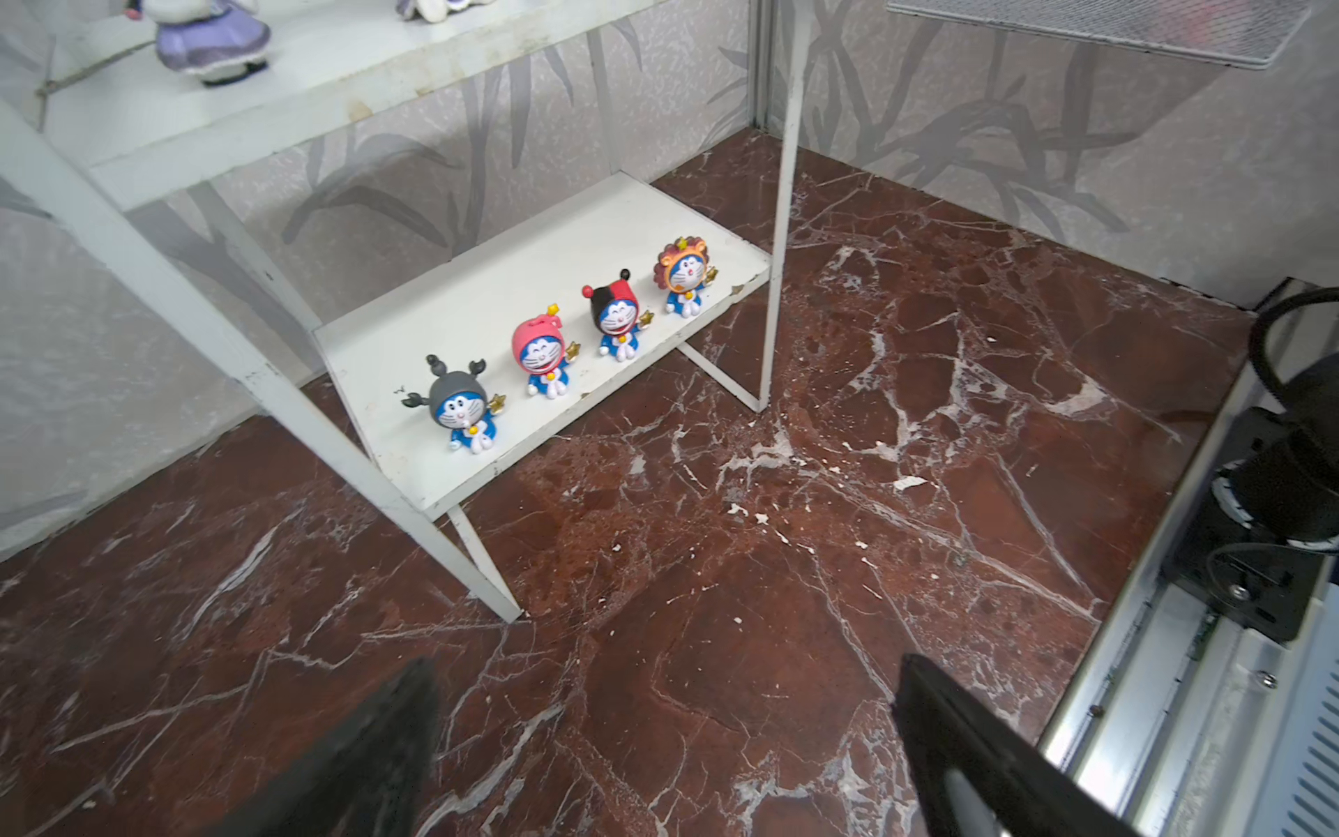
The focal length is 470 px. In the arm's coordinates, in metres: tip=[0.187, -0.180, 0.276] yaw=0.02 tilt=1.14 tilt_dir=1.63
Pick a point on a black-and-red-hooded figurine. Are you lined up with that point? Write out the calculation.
Black-and-red-hooded figurine: at (618, 319)
Where the gripper would land if lowered straight down: (702, 779)
Error right in the image ~ -0.032 m
Error up in the image ~ 0.198 m
Image right, in the arm's axes = (cos(yaw), sin(yaw)) = (cos(0.02), sin(0.02)) = (1.000, 0.020)
Image up, in the arm's axes = (-sin(yaw), cos(yaw)) = (-0.020, 1.000)
Move = error right * image right + error up * image up = -0.032 * (1.000, 0.020) + 0.198 * (-0.020, 1.000) = (-0.036, 0.197) m
Target = tip + move = (0.187, -0.180) + (-0.036, 0.197) = (0.151, 0.017) m
Distance to move = sqrt((-0.036)**2 + 0.197**2) = 0.200 m
Lined up (within 0.02 m)? 0.200 >= 0.02, so no
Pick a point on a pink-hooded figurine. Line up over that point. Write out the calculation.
Pink-hooded figurine: at (542, 354)
Where the gripper would land if lowered straight down: (702, 779)
Error right in the image ~ -0.074 m
Error up in the image ~ 0.174 m
Image right, in the arm's axes = (cos(yaw), sin(yaw)) = (cos(0.02), sin(0.02)) = (1.000, 0.020)
Image up, in the arm's axes = (-sin(yaw), cos(yaw)) = (-0.020, 1.000)
Move = error right * image right + error up * image up = -0.074 * (1.000, 0.020) + 0.174 * (-0.020, 1.000) = (-0.077, 0.173) m
Target = tip + move = (0.187, -0.180) + (-0.077, 0.173) = (0.110, -0.007) m
Distance to move = sqrt((-0.077)**2 + 0.173**2) = 0.189 m
Lined up before moving (within 0.02 m)? 0.189 >= 0.02, so no
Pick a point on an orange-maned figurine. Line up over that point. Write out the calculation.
Orange-maned figurine: at (684, 276)
Where the gripper would land if lowered straight down: (702, 779)
Error right in the image ~ 0.009 m (as if seen from straight overhead; perspective puts the point's pixel left of the landing spot)
Error up in the image ~ 0.232 m
Image right, in the arm's axes = (cos(yaw), sin(yaw)) = (cos(0.02), sin(0.02)) = (1.000, 0.020)
Image up, in the arm's axes = (-sin(yaw), cos(yaw)) = (-0.020, 1.000)
Move = error right * image right + error up * image up = 0.009 * (1.000, 0.020) + 0.232 * (-0.020, 1.000) = (0.004, 0.232) m
Target = tip + move = (0.187, -0.180) + (0.004, 0.232) = (0.191, 0.052) m
Distance to move = sqrt(0.004**2 + 0.232**2) = 0.232 m
Lined up before moving (within 0.02 m)? 0.232 >= 0.02, so no
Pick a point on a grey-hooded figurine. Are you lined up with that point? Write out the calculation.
Grey-hooded figurine: at (461, 405)
Where the gripper would land if lowered straight down: (702, 779)
Error right in the image ~ -0.111 m
Error up in the image ~ 0.140 m
Image right, in the arm's axes = (cos(yaw), sin(yaw)) = (cos(0.02), sin(0.02)) = (1.000, 0.020)
Image up, in the arm's axes = (-sin(yaw), cos(yaw)) = (-0.020, 1.000)
Move = error right * image right + error up * image up = -0.111 * (1.000, 0.020) + 0.140 * (-0.020, 1.000) = (-0.114, 0.138) m
Target = tip + move = (0.187, -0.180) + (-0.114, 0.138) = (0.073, -0.042) m
Distance to move = sqrt((-0.114)**2 + 0.138**2) = 0.179 m
Lined up (within 0.02 m)? 0.179 >= 0.02, so no
